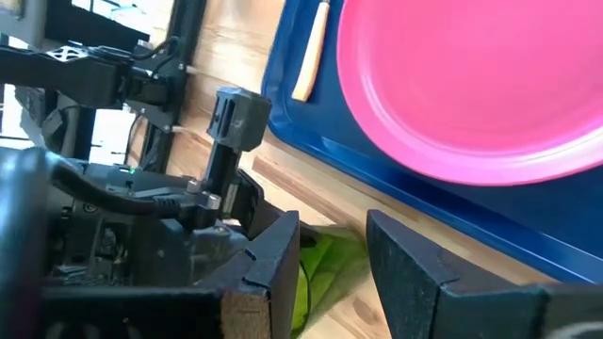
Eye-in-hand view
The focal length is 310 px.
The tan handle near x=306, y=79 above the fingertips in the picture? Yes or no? Yes.
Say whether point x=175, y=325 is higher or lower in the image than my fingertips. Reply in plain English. Point x=175, y=325 is lower in the image.
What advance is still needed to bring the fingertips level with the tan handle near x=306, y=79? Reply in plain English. The remaining forward travel before the fingers are even with the tan handle near x=306, y=79 is 26.8 cm.
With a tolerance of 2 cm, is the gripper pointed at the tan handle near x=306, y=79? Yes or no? No
